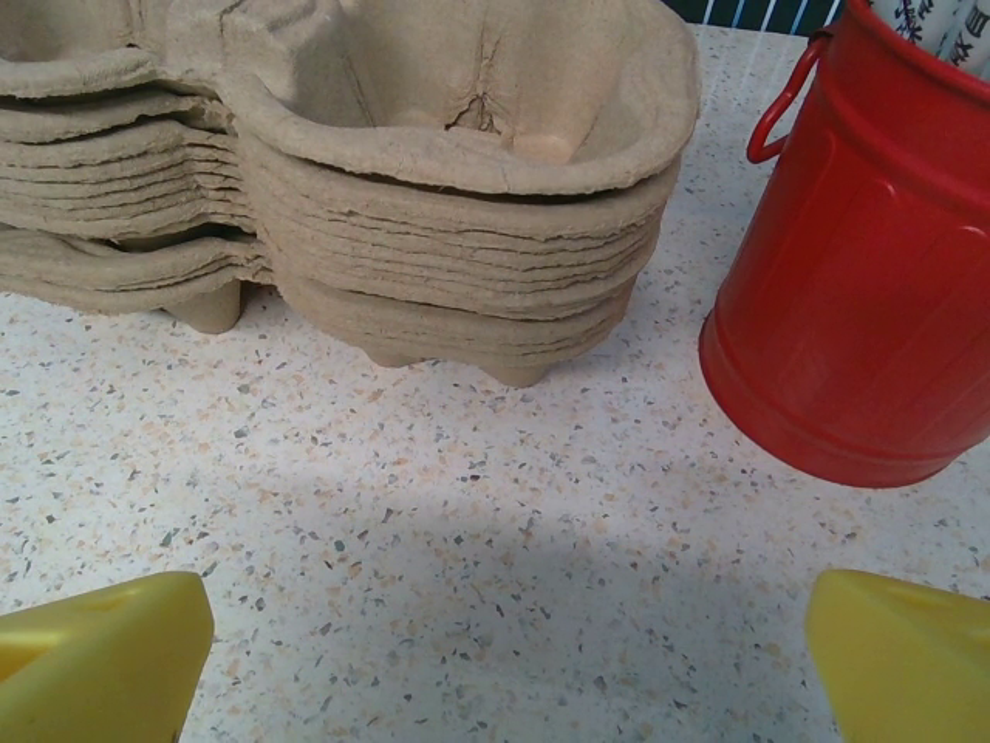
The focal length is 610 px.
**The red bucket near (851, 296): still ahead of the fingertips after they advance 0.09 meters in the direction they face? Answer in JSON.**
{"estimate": false}

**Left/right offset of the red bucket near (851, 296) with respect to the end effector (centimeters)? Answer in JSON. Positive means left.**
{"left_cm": -8.3}

